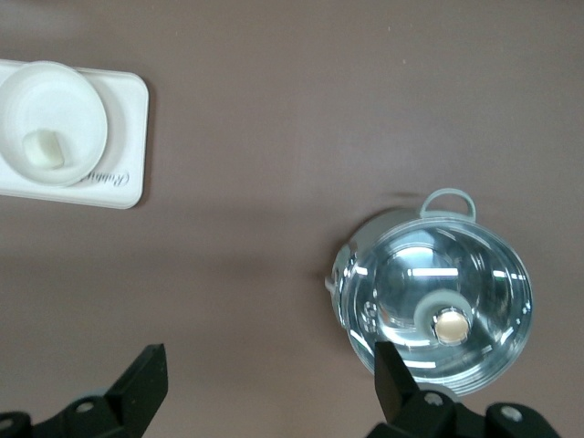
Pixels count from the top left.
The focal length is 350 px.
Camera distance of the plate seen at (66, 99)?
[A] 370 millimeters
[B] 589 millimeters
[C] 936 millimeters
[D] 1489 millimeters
[B] 589 millimeters
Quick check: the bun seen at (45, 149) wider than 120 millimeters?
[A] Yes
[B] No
[B] No
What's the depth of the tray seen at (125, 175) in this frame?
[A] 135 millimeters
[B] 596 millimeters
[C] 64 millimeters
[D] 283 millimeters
[B] 596 millimeters
